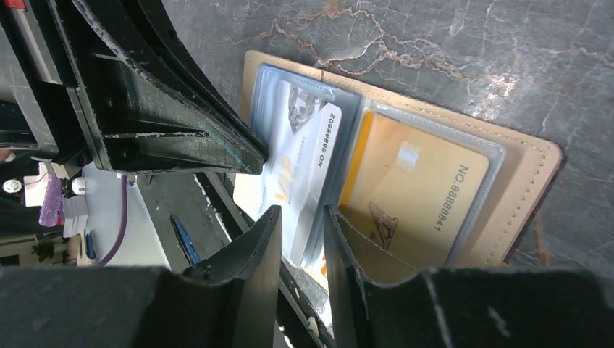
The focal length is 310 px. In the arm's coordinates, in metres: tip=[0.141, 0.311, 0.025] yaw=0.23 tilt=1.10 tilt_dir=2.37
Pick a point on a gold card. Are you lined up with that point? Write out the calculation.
Gold card: at (414, 174)
Spot straight below the gripper: (315, 209)
Gap right in the picture ≈ 0.049 m
Gap up in the picture ≈ 0.018 m
Picture right, in the arm's axes = (cos(yaw), sin(yaw)) = (cos(0.23), sin(0.23)) = (0.974, 0.228)
Picture up, in the arm's axes = (-sin(yaw), cos(yaw)) = (-0.228, 0.974)
Move = gap right × picture right + gap up × picture up = 0.049 × (0.974, 0.228) + 0.018 × (-0.228, 0.974) = (0.044, 0.029) m
Target = tip + move = (0.141, 0.311) + (0.044, 0.029) = (0.185, 0.340) m
Length of the move = √(0.044² + 0.029²) = 0.053 m
Lined up (within 0.02 m)? 0.053 ≥ 0.02, so no
